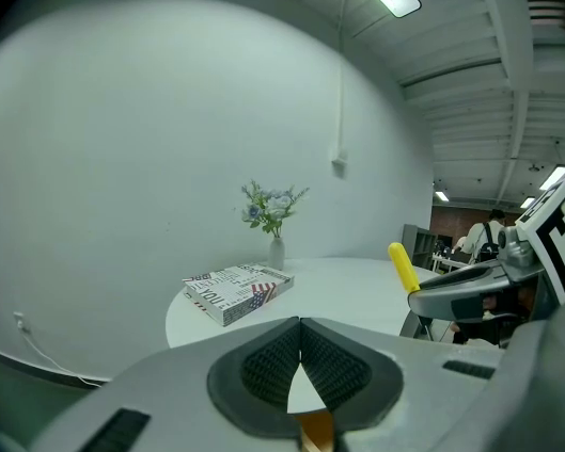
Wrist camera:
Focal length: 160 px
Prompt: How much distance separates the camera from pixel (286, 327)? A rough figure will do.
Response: Depth: 0.09 m.

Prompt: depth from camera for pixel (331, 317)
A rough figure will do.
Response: Around 0.31 m.

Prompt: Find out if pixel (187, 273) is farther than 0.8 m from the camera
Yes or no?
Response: no

